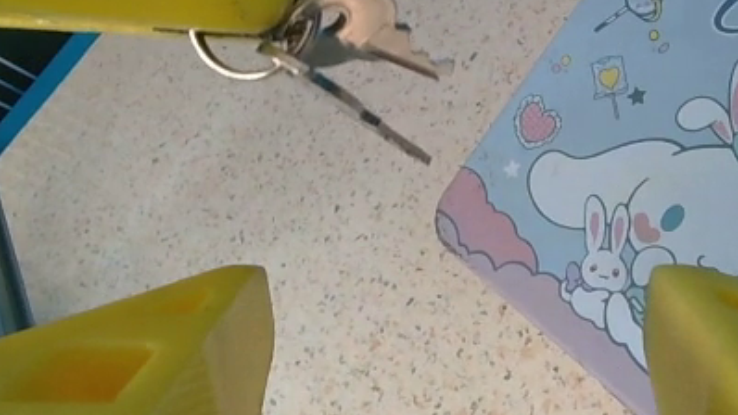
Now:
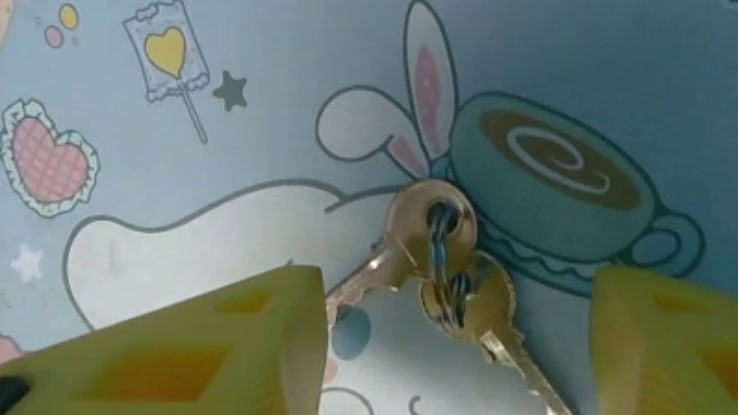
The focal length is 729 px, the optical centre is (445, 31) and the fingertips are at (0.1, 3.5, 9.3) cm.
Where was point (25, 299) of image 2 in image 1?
[504, 185]
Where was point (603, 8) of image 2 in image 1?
out of view
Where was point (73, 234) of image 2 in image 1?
[538, 157]
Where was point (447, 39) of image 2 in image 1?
out of view
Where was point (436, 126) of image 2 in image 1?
out of view
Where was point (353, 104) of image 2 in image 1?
[698, 104]
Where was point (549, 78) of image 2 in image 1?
out of view
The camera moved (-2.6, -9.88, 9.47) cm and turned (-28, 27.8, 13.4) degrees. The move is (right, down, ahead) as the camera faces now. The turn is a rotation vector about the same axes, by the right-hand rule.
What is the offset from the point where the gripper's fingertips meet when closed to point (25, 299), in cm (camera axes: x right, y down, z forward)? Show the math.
Same point in image 1: (504, 185)
Lens distortion: small
Corrected for the turn = (504, 185) rotated by (28, -27.8, -13.4) degrees = (119, -159)
Disparity in y = -159 − 299 = -458 px
Pixels from centre = -159 − 31 = -190 px
Depth = (focal length × move down − pixels from centre × move ahead) ÷ disparity = (729 × (-9.88) − (-190) × 9.47) ÷ (-458) = (-7202.52 − (-1799.3)) ÷ (-458) = -5403.22 ÷ (-458) = 11.8 cm
Right of the camera = (x − centre x) × depth ÷ focal length = (25 − 445) × 11.8 ÷ 729 = -6.8 cm
Down from the camera = (y − centre y) × depth ÷ focal length = (299 − 31) × 11.8 ÷ 729 = 4.3 cm
Offset = (right, down, depth) − fingertips = (-6.8, 4.3, 11.8) − (0.1, 3.5, 9.3) = (-6.9, 0.8, 2.5) cm
Would closing now pinch that exact spot? no
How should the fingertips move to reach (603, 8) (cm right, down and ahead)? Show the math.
Same point in image 1: out of view, so can't triangulate
Depth by eye ≈ 10.0 cm
Right of the camera = (x − centre x) × depth ÷ focal length = (603 − 445) × 10.0 ÷ 729 = 2.2 cm
Down from the camera = (y − centre y) × depth ÷ focal length = (8 − 31) × 10.0 ÷ 729 = -0.3 cm
Offset = (right, down, depth) − fingertips = (2.2, -0.3, 10.0) − (0.1, 3.5, 9.3) = (2.1, -3.8, 0.7) cm
Would closing now pinch that exact spot? no
